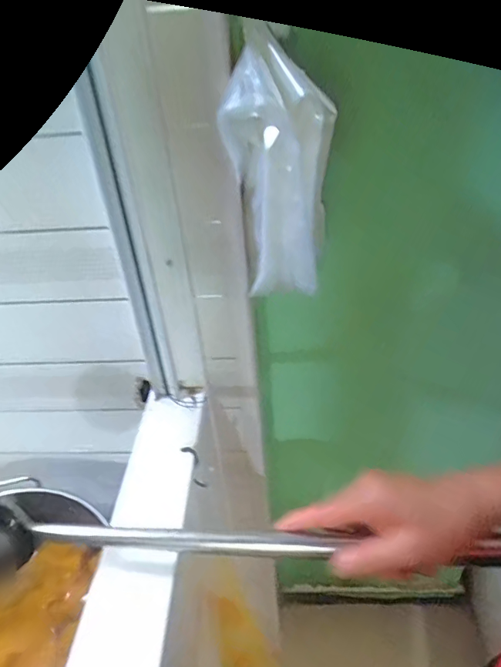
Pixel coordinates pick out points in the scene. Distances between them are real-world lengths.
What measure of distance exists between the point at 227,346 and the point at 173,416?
119 millimetres

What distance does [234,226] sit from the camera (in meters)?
0.53

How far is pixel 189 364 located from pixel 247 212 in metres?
0.23

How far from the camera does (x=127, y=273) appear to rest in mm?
519

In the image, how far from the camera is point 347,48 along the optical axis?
1.576 feet

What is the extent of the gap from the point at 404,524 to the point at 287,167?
33.1 cm

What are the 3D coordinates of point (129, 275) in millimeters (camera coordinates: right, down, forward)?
(-140, -67, 521)

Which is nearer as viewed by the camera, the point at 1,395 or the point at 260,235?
the point at 260,235

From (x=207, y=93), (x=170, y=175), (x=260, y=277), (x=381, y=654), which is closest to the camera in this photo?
(x=207, y=93)

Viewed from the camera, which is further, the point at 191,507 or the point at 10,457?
the point at 10,457

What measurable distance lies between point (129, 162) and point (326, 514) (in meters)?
0.37

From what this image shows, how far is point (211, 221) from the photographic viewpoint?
51.6 cm

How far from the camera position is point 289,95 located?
1.386 feet

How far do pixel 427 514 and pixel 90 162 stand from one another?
1.398 feet

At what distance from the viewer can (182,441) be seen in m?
0.56

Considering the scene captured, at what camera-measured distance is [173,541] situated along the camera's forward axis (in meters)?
0.36

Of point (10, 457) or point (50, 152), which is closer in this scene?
point (50, 152)

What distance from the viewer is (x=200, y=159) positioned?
18.37 inches

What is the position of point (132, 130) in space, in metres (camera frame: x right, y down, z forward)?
(-0.114, -0.196, 0.436)

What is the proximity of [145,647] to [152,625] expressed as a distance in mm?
17

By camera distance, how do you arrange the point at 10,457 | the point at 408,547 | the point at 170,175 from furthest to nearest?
1. the point at 10,457
2. the point at 170,175
3. the point at 408,547

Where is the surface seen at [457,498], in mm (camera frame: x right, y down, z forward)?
(141, 113, 308)

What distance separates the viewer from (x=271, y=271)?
543 millimetres
